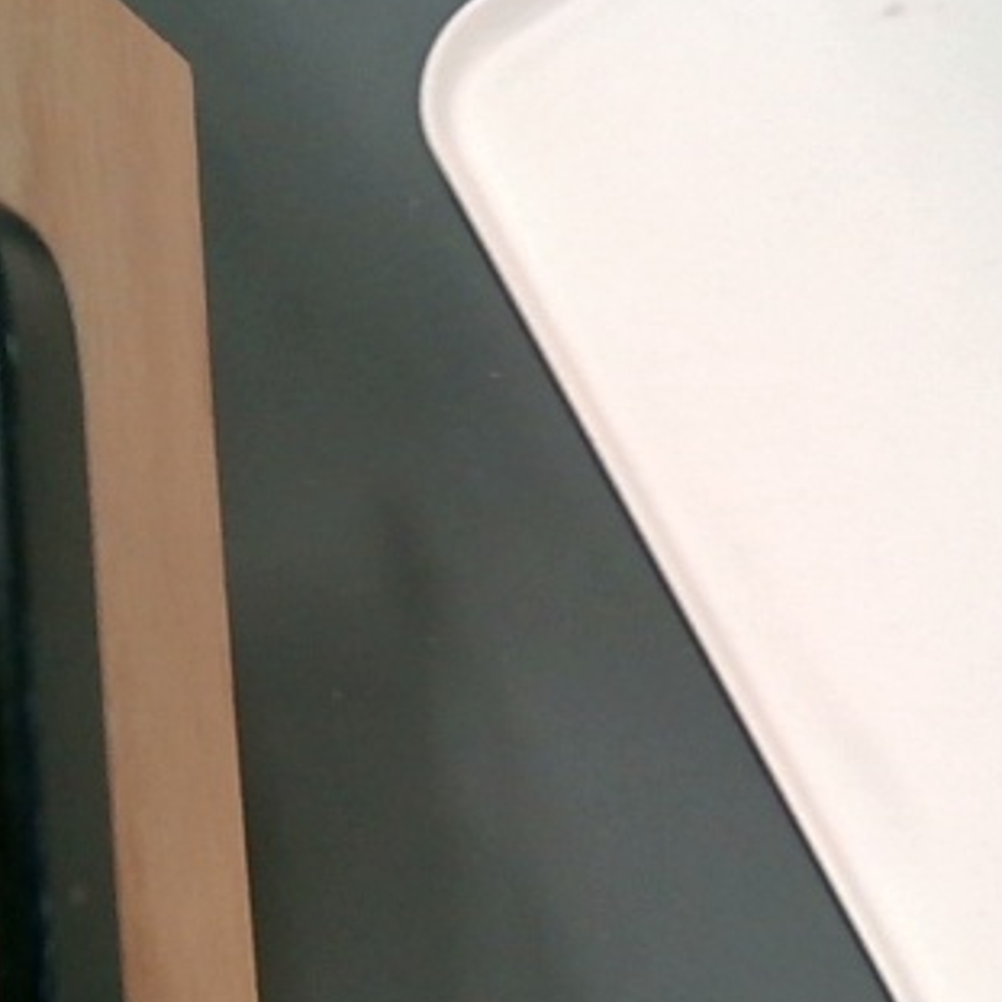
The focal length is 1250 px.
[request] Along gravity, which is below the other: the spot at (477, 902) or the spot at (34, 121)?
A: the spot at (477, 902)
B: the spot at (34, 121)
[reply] A
